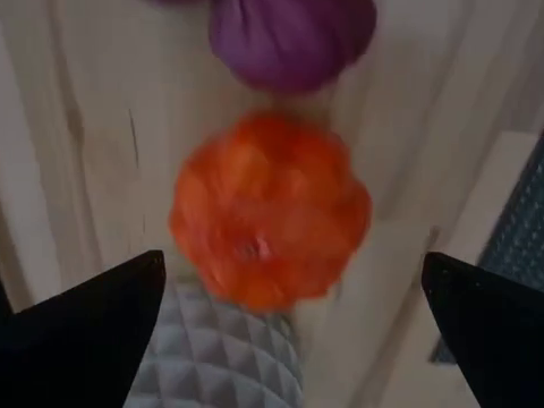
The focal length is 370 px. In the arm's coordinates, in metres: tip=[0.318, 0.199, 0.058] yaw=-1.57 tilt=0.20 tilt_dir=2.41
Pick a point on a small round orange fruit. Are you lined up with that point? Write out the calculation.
Small round orange fruit: at (269, 210)
Going straight down, the gripper lands at: (305, 239)
Gap right in the picture ≈ -0.012 m
Gap up in the picture ≈ 0.010 m
Picture right, in the arm's axes = (cos(yaw), sin(yaw)) = (cos(-1.57), sin(-1.57)) = (0.001, -1.000)
Picture up, in the arm's axes = (-sin(yaw), cos(yaw)) = (1.000, 0.001)
Move = gap right · picture right + gap up · picture up = -0.012 · (0.001, -1.000) + 0.010 · (1.000, 0.001) = (0.010, 0.012) m
Goal = tip + move = (0.318, 0.199) + (0.010, 0.012) = (0.328, 0.211) m
Distance to move = √(0.010² + 0.012²) = 0.016 m
Lined up (within 0.02 m)? 0.016 < 0.02, so yes
